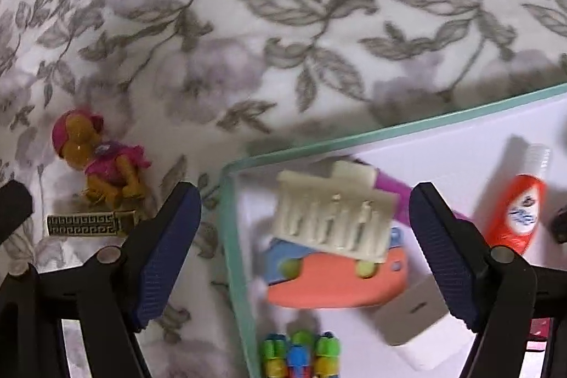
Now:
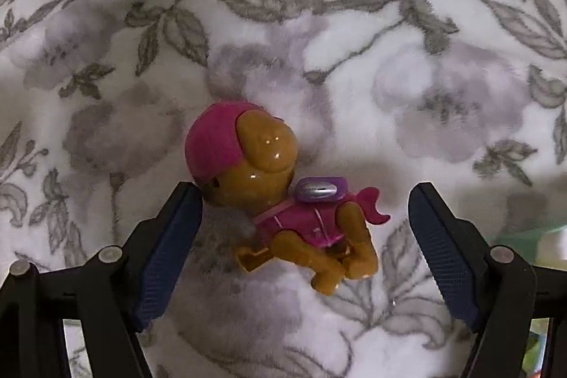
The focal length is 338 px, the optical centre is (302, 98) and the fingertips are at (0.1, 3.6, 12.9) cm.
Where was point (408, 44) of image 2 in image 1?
[171, 51]
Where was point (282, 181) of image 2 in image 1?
[88, 147]
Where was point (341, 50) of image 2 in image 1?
[135, 66]
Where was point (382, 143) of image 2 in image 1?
[158, 118]
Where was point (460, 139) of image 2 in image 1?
[207, 106]
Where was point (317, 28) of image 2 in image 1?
[123, 55]
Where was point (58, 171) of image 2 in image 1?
[14, 173]
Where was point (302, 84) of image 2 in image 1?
[117, 92]
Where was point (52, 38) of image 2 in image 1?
[3, 95]
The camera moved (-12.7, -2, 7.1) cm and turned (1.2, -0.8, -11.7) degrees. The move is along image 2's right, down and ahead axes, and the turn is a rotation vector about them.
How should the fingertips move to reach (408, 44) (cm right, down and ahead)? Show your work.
In image 1: (171, 51)
Lens distortion: small
Without the rotation = (171, 51) rotated by (-1.2, 0.8, 11.7) degrees = (188, 34)
Disparity in x = 188 - 408 = -220 px
Pixels from centre = 188 - 302 = -114 px
Depth = (focal length × move right - pixels from centre × move ahead) / disparity = (338 × (-12.7) - (-114) × 7.1) / (-220) = (-4292.6 - (-809.4)) / (-220) = -3483.2 / (-220) = 15.8 cm
Right of the camera ≈ 5.2 cm
Down from the camera ≈ -2.7 cm
From the fingertips = (right, down, depth) - fingertips = (5.2, -2.7, 15.8) - (0.1, 3.6, 12.9) = (5.1, -6.3, 2.9) cm
Between the fingers? no
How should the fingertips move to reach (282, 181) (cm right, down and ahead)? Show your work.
In image 1: (88, 147)
Lens distortion: too large to triangulate
Depth by eye ≈ 10.7 cm
Right of the camera = (x - centre x) × depth / focal length = (282 - 302) × 10.7 / 338 = -0.6 cm
Down from the camera = (y - centre y) × depth / focal length = (181 - 98) × 10.7 / 338 = 2.6 cm
From the fingertips = (right, down, depth) - fingertips = (-0.6, 2.6, 10.7) - (0.1, 3.6, 12.9) = (-0.7, -1.0, -2.2) cm
Between the fingers? maybe
